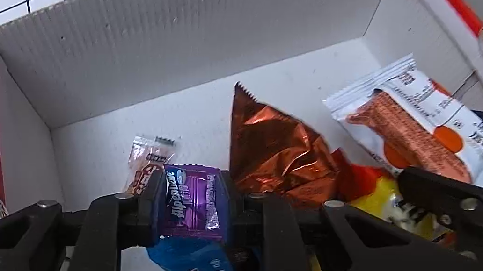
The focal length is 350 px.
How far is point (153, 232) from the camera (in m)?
0.097
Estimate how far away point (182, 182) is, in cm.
13.1
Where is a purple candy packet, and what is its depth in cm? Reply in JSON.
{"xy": [192, 185], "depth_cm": 13.1}
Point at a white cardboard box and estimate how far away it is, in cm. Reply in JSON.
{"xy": [150, 55], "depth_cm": 21.5}
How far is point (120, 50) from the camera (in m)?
0.202
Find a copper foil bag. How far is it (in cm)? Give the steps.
Location: (281, 156)
Edge pixels: (231, 136), (334, 161)
Size in pixels = √((334 - 231)² + (161 - 136)²) = 106 px
Physical size ≈ 5.4 cm
Distance = focal length × physical size / size in pixels = 350 × 5.4 / 106 = 17.8 cm
